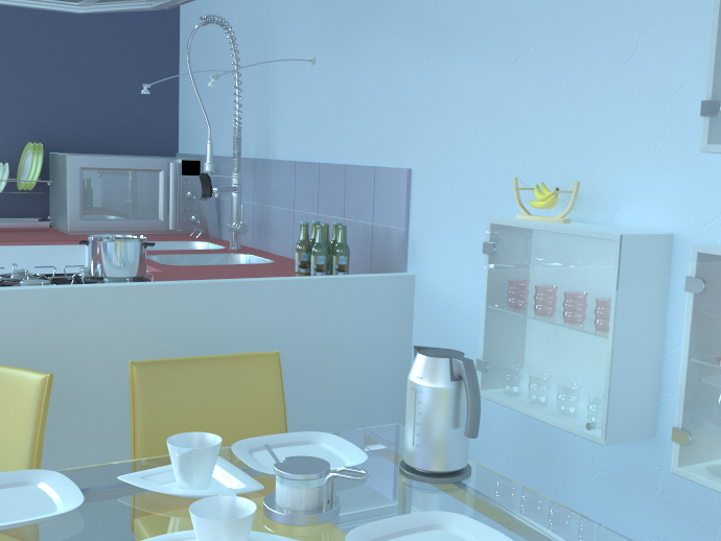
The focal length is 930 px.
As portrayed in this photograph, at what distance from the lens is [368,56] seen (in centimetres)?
305

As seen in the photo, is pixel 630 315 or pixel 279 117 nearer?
pixel 630 315

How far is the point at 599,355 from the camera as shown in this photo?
1939mm

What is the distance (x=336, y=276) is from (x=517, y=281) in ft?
2.35

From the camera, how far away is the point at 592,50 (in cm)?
215

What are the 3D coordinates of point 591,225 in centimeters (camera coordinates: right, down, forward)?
(54, -11, 212)

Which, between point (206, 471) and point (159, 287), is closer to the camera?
point (206, 471)

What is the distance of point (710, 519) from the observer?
6.21ft

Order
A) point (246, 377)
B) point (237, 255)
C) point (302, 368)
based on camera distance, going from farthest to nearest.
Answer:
1. point (237, 255)
2. point (302, 368)
3. point (246, 377)

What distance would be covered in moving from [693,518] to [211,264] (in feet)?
6.25

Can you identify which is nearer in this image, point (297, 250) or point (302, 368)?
point (302, 368)

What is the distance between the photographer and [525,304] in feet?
7.04

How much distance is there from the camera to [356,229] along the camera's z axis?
3114mm

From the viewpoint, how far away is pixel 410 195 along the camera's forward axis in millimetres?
2850

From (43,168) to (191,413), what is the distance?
2.70 meters

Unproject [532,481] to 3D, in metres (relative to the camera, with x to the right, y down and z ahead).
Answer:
(0.45, 0.55, 2.38)

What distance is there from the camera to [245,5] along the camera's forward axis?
3909 millimetres

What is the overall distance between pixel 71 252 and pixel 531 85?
2.29 metres

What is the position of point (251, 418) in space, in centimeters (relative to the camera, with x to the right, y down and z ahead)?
(-25, 33, 210)

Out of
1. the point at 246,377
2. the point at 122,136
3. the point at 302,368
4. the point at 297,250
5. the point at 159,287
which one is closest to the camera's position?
the point at 246,377

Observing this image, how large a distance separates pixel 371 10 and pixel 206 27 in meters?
1.50

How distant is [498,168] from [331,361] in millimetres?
754

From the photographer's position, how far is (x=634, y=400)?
1.96 meters
